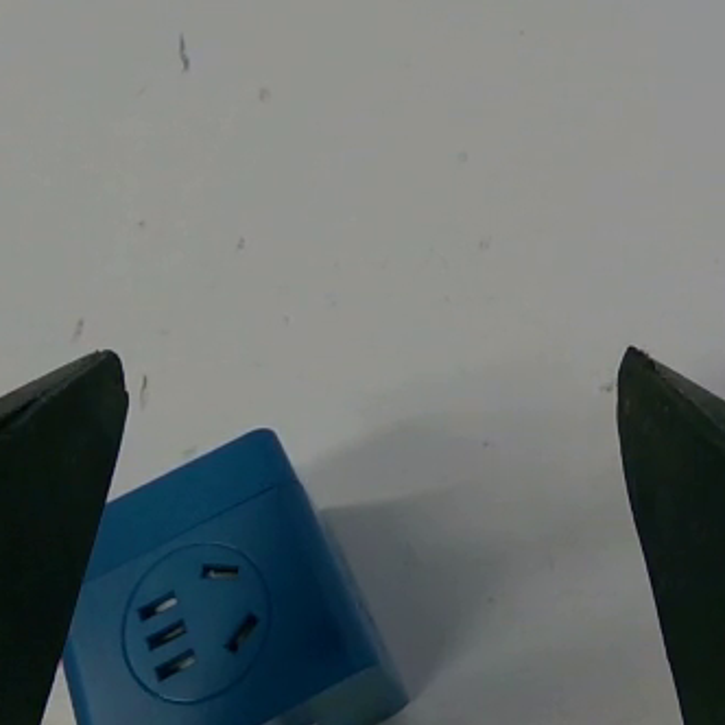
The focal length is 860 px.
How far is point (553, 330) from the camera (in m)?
0.269
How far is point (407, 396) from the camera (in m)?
0.263
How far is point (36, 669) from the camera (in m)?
0.116
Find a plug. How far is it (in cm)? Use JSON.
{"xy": [226, 658], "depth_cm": 16.9}
